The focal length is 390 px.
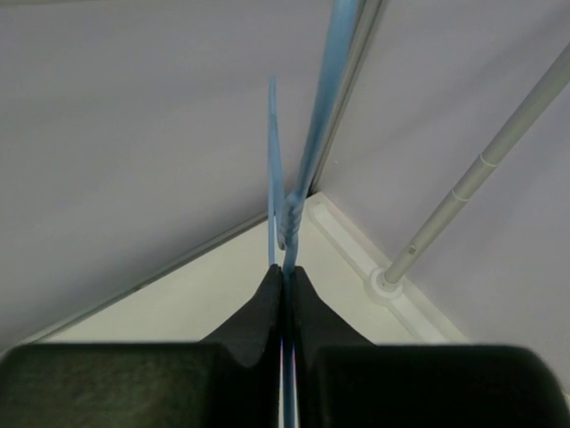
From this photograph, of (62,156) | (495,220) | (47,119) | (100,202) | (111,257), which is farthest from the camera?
(111,257)

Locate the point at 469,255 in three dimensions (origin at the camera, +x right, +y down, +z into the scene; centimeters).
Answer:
(26.2, 5.8, 54.4)

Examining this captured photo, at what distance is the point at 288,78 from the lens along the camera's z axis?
0.511 meters

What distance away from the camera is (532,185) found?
436 mm

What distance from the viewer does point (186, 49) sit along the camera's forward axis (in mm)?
381

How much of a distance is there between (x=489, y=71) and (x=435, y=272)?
1.017 ft

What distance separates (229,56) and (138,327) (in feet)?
1.220

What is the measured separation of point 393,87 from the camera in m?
0.527

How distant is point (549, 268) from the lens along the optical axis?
1.507 feet

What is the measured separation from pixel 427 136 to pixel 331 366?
531 millimetres

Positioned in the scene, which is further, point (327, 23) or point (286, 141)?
point (286, 141)

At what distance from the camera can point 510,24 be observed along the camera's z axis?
38.7 centimetres

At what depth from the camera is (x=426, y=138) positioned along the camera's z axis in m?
0.520

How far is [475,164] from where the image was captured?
410mm

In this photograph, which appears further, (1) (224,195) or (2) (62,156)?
(1) (224,195)

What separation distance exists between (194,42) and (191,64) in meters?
0.023

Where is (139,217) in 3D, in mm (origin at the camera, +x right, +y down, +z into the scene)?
(-190, 4, 515)

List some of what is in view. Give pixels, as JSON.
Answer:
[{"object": "light-blue wire hanger", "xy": [328, 103]}]
